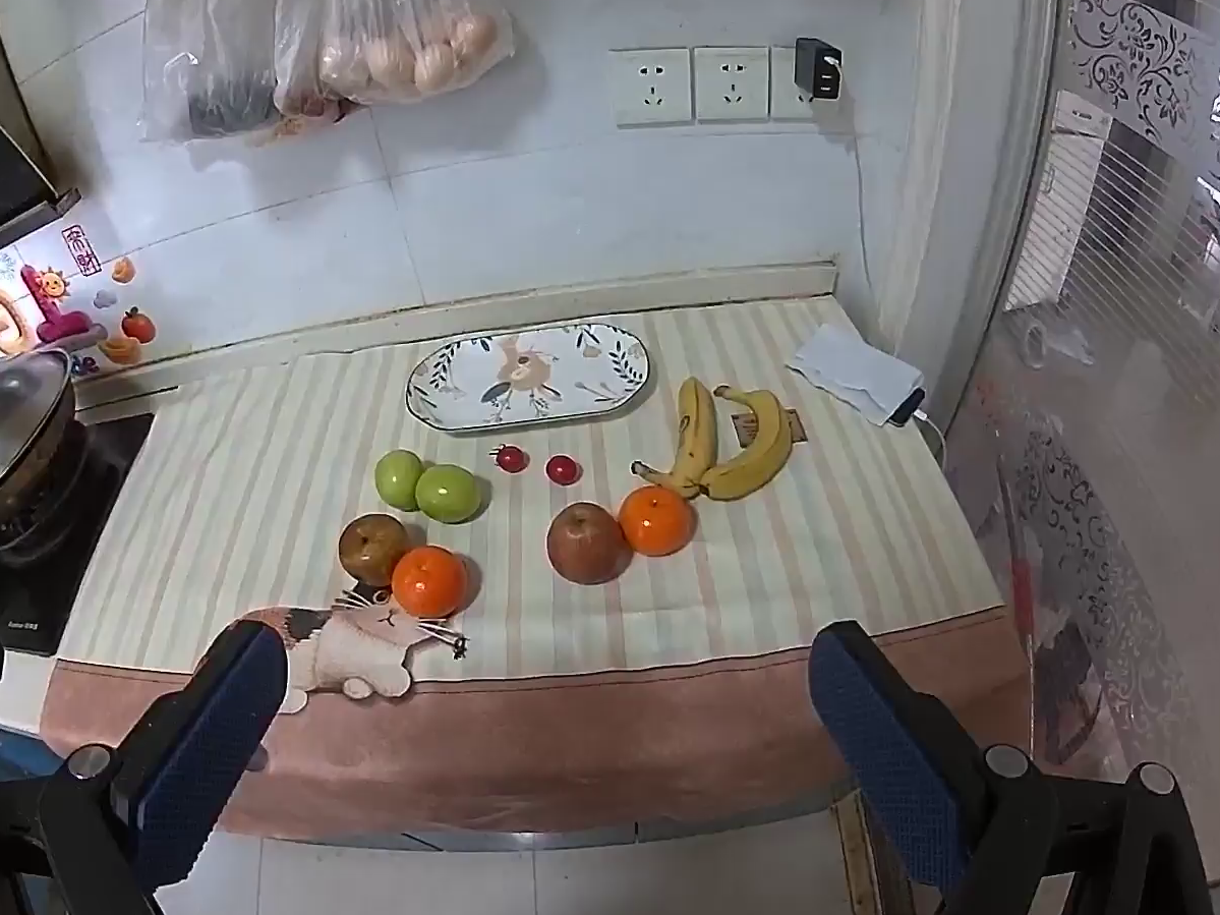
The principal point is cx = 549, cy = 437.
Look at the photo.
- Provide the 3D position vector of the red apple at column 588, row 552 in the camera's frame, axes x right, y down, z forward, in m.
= (0.033, 0.087, 0.514)
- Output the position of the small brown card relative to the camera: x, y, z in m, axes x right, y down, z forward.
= (0.207, -0.029, 0.656)
